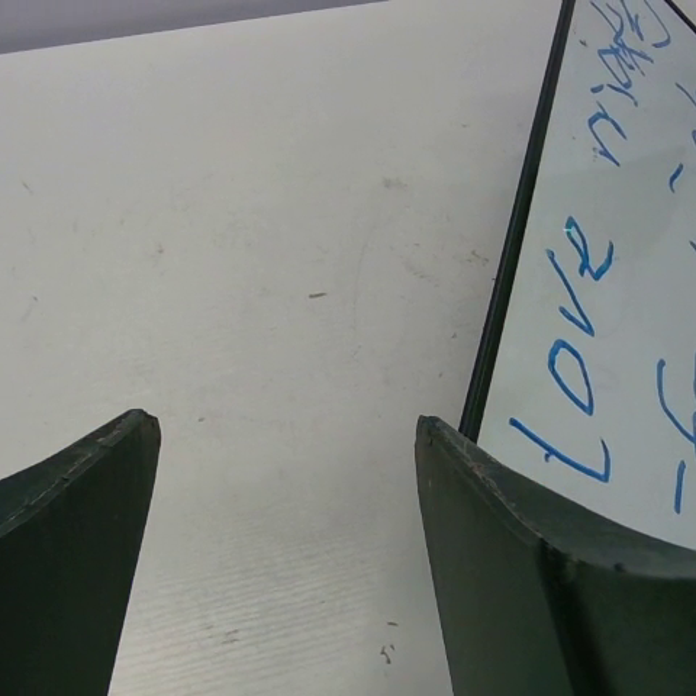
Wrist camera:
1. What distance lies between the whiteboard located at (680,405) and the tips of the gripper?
207 mm.
